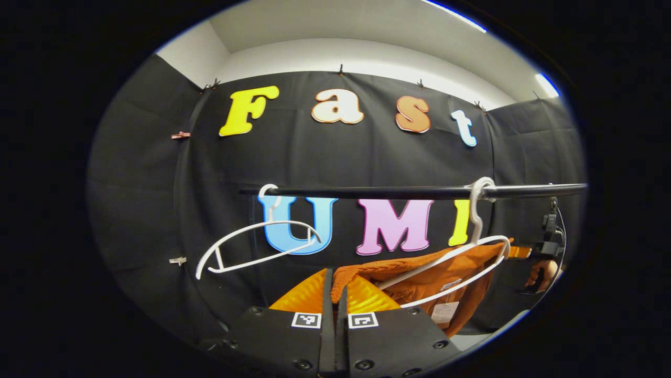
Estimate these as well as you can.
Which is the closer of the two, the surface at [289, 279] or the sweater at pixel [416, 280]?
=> sweater at pixel [416, 280]
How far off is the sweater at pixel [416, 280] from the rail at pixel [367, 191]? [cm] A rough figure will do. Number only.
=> 15
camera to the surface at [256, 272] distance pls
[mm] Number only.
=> 429
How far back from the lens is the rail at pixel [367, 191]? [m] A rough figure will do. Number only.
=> 0.23
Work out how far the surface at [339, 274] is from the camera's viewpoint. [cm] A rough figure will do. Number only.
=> 12
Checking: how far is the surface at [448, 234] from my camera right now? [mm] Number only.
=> 710
